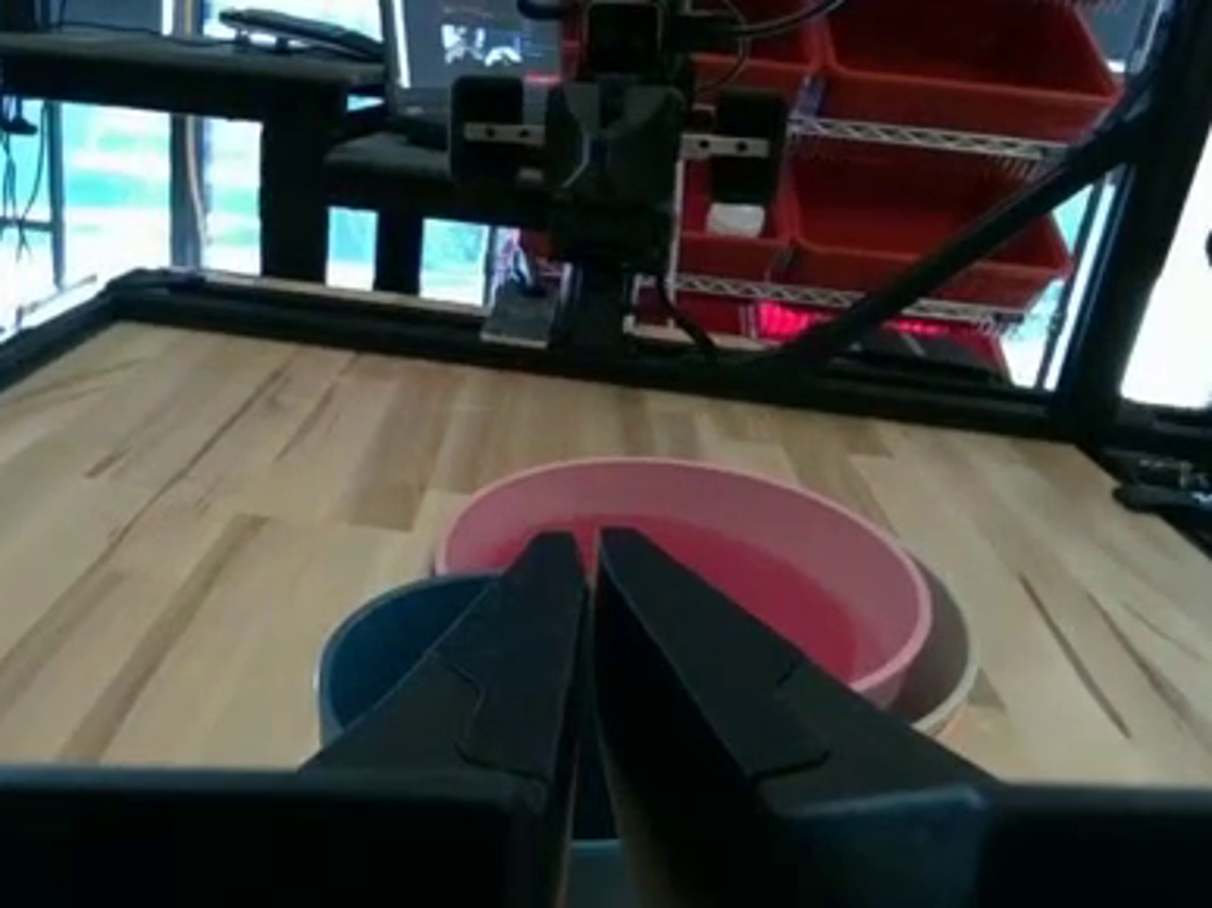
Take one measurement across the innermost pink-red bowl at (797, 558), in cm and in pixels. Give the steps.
True size ≈ 14.9 cm
Edge pixels: (483, 489), (929, 624)
Size in pixels = √((929 - 483)² + (624 - 489)²) = 466 px
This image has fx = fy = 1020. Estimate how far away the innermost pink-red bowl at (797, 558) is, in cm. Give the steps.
Depth = focal length × true size / size in pixels = 1020 × 14.9 / 466 = 32.6 cm
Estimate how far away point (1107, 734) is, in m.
0.41
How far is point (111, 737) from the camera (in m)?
0.35
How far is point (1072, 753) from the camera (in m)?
0.39
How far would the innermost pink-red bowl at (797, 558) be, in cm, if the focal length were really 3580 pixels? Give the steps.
Depth = focal length × true size / size in pixels = 3580 × 14.9 / 466 = 114.5 cm
